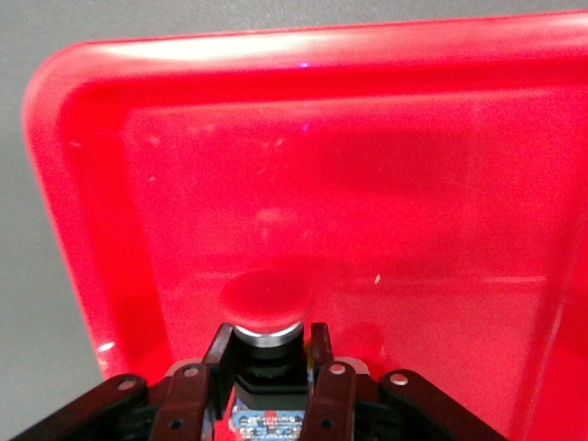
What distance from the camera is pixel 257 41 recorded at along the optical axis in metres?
0.13

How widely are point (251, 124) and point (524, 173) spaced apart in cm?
12.9

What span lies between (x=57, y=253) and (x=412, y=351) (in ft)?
0.69

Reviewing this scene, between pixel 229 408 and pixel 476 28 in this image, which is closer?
pixel 476 28

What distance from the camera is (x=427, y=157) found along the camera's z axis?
0.539ft

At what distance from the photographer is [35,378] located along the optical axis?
0.23 metres

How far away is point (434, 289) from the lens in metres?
0.19

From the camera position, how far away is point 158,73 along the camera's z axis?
0.14 m

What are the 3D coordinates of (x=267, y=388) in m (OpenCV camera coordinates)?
(-0.011, 0.063, 0.136)

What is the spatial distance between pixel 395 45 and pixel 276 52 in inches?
1.78

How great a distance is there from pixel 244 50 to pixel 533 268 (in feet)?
0.57

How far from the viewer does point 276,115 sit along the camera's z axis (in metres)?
0.16

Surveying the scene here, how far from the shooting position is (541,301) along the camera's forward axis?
0.19 metres

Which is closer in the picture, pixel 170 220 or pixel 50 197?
pixel 50 197

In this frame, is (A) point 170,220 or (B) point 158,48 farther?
(A) point 170,220

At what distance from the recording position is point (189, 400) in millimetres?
97

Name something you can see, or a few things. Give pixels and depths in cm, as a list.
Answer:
- red-capped button (265,302): 13.4 cm

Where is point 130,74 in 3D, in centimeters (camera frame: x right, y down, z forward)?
(-6.5, -5.9, 13.9)
